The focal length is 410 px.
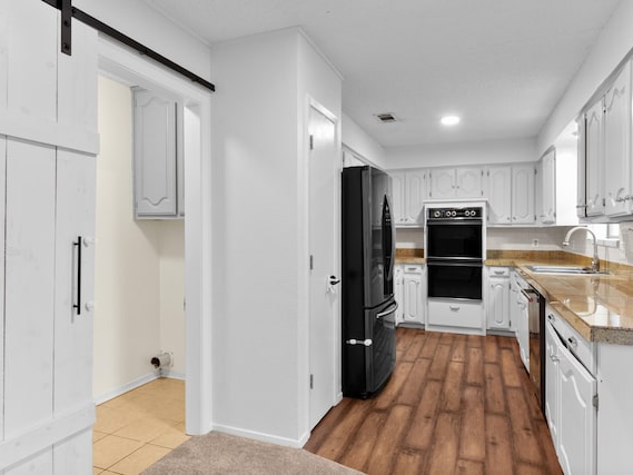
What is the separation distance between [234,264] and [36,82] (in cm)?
138

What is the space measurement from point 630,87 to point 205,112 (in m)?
2.30

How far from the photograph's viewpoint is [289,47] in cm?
244

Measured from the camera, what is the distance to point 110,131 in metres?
3.27

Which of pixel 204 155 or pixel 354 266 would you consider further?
pixel 354 266

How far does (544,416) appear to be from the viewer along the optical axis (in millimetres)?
2795

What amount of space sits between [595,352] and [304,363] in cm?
152

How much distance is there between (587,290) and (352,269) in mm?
1495

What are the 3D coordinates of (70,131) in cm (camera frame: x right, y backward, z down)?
(-98, -164, -42)

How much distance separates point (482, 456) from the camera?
234 centimetres

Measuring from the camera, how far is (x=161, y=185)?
316 cm

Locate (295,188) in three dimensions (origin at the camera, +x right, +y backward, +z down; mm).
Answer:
(-125, -2431, -288)

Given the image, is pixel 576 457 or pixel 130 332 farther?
pixel 130 332

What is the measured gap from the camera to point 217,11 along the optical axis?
2.23m

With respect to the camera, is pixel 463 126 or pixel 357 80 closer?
pixel 357 80

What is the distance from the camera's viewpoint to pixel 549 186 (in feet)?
14.3

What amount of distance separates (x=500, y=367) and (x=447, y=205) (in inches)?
89.7

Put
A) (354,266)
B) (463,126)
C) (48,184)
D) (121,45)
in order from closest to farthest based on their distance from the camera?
(48,184) < (121,45) < (354,266) < (463,126)

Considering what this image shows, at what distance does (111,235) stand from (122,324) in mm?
718

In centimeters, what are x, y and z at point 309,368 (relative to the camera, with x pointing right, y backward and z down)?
(-4, -260, 83)

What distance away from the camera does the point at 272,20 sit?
2338mm

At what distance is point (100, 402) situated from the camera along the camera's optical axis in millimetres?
3086

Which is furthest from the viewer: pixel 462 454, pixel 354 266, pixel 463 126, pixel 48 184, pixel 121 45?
pixel 463 126
